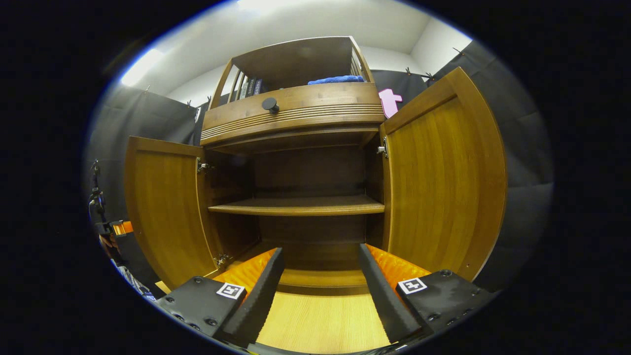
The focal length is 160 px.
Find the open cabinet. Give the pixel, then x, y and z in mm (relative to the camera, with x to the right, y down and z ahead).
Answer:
(296, 111), at (-19, -75, 135)

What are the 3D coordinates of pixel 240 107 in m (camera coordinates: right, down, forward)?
(-0.084, -0.094, 0.144)

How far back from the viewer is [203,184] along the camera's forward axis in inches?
6.09

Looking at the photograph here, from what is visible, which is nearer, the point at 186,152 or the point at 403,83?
the point at 186,152

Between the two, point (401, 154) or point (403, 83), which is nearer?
point (401, 154)

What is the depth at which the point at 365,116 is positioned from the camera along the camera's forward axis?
124mm

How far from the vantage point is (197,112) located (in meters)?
0.447

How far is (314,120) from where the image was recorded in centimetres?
13.1

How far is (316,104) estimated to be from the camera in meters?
0.132

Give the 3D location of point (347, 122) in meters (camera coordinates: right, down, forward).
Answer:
(0.027, -0.058, 0.127)

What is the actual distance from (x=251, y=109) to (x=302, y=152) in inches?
5.92

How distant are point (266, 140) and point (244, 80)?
0.799ft

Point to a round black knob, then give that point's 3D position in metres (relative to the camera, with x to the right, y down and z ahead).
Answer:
[270, 104], at (-0.042, -0.078, 0.123)

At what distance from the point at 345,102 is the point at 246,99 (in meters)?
0.108

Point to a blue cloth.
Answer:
[334, 79]

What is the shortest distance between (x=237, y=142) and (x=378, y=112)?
0.479ft

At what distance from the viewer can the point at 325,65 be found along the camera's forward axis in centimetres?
22.9

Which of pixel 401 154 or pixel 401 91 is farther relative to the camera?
pixel 401 91

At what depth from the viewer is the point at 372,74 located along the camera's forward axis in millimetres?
320

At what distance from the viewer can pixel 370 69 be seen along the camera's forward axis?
12.63 inches
